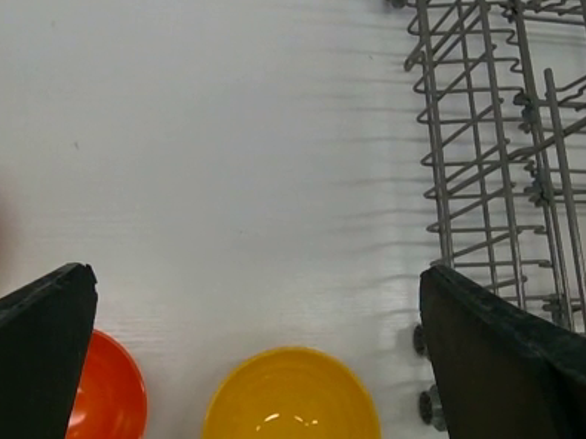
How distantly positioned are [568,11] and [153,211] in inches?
17.37

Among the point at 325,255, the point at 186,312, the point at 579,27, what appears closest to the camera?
the point at 186,312

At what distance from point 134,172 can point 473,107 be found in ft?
1.001

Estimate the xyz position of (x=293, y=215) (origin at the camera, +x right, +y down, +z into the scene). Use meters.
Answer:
(0.000, -0.003, 0.489)

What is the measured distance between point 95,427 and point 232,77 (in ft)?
0.994

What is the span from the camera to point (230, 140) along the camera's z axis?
49.5 cm

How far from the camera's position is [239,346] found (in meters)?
0.451

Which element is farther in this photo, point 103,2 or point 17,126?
point 103,2

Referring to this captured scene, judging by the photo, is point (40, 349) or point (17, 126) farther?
point (17, 126)

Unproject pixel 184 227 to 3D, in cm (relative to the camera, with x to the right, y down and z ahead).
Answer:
(-8.7, 0.7, 46.7)

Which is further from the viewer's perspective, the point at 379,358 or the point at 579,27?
the point at 579,27

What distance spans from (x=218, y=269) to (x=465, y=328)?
36.1 centimetres

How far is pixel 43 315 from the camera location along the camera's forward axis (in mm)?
116

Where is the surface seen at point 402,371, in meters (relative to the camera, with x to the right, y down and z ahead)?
(0.089, 0.123, 0.473)

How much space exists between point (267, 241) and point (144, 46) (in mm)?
202

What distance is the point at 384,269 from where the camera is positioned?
493 mm

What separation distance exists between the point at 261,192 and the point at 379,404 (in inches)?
7.69

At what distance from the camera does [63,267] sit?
0.137 m

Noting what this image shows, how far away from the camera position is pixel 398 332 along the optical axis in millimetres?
480

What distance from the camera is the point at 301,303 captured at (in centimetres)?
47.0

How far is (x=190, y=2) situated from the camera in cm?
52.2

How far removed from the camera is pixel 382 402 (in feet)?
1.517

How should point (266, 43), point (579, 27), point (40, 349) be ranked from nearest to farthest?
point (40, 349)
point (266, 43)
point (579, 27)
